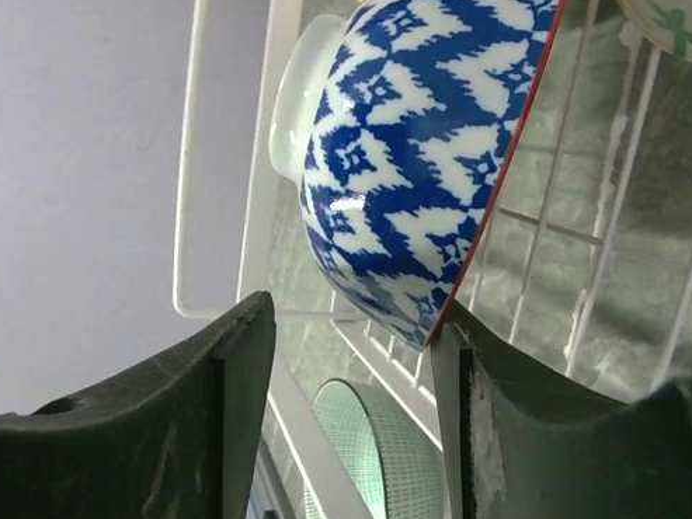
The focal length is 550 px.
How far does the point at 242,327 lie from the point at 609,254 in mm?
147

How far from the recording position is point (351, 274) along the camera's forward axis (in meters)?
0.124

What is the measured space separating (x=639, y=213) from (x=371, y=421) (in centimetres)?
14.4

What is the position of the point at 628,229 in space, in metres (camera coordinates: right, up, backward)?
(0.102, 0.011, -0.193)

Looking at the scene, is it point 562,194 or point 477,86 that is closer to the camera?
point 477,86

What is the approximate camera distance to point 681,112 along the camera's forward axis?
0.573 ft

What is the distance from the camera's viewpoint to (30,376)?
2.181 feet

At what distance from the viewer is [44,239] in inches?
24.79

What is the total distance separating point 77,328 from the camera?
0.668 m

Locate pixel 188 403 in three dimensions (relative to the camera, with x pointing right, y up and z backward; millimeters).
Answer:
(-23, -21, -84)

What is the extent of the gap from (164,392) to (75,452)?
31 mm

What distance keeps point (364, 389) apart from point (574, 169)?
0.143 meters

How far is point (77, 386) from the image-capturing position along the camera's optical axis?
68.7cm

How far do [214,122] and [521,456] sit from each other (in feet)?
2.130

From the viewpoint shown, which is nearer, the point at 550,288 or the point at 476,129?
the point at 476,129

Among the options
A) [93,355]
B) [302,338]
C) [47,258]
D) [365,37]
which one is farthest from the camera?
[93,355]

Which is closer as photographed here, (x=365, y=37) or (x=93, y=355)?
(x=365, y=37)

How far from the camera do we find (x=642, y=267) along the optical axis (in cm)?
18.7

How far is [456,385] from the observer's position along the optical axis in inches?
4.03

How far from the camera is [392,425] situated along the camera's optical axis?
0.256 m

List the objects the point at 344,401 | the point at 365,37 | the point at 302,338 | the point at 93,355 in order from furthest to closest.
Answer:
1. the point at 93,355
2. the point at 302,338
3. the point at 344,401
4. the point at 365,37

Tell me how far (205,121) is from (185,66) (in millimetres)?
64

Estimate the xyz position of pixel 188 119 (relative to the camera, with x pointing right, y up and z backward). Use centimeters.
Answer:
(-7.0, 6.2, -24.7)
